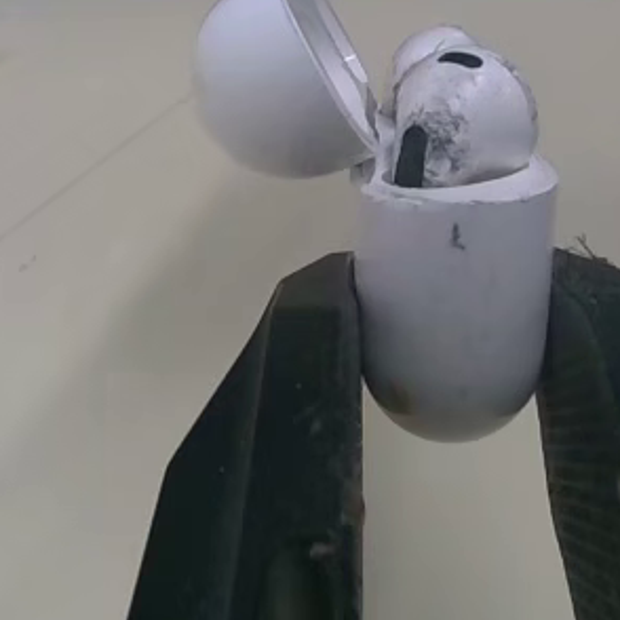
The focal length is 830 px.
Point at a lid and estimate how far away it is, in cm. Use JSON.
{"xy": [281, 79], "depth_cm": 8.3}
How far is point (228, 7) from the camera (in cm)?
8.5
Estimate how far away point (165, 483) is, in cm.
6.5
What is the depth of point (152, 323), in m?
0.276
